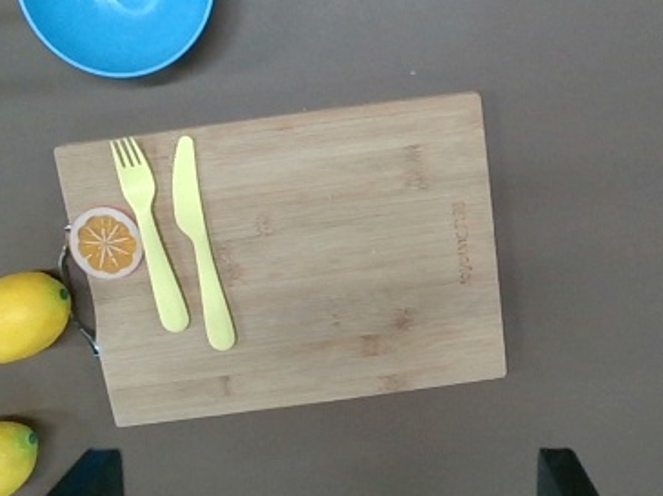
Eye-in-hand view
What's the left-right separation from the fingertips to the orange at pixel [106, 246]? In inches, please. Return JSON. Positive means right.
=> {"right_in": -7.9}
how about the cutting board at pixel [347, 217], up or down from the gripper axis in the gripper cam? Return JSON.
=> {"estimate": "up"}
